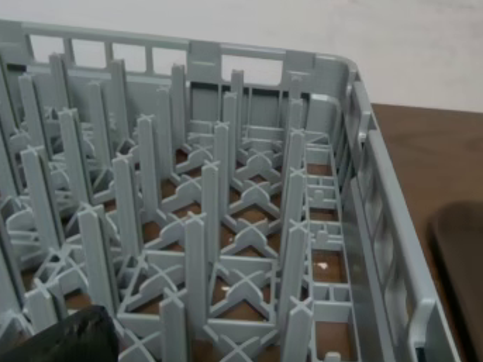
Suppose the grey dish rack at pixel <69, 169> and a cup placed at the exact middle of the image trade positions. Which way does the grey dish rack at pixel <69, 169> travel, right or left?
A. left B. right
B. right
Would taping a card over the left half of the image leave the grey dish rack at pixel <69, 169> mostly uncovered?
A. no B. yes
A. no
